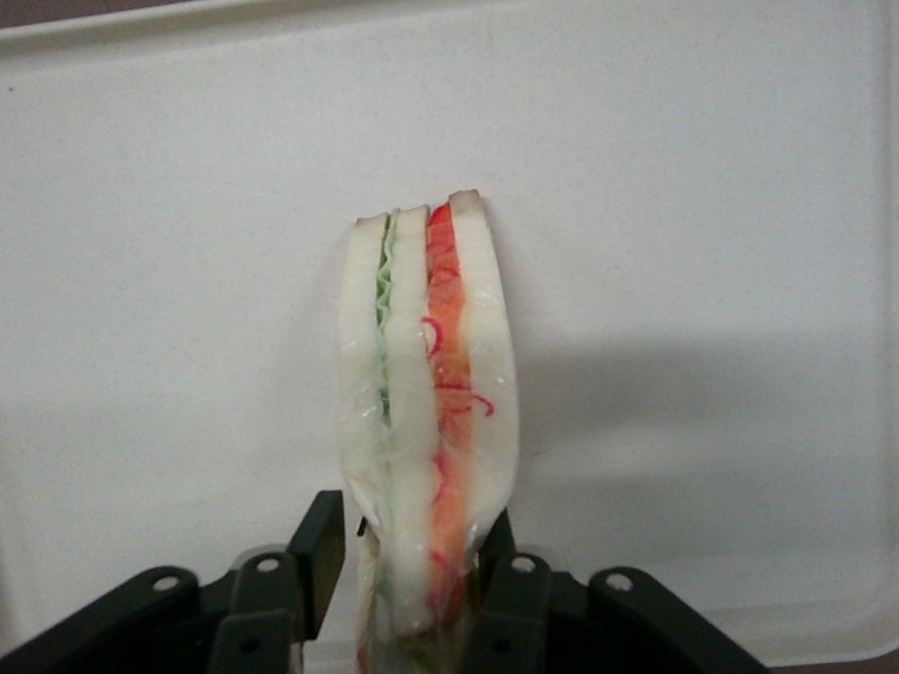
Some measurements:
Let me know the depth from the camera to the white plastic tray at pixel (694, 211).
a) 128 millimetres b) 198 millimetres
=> b)
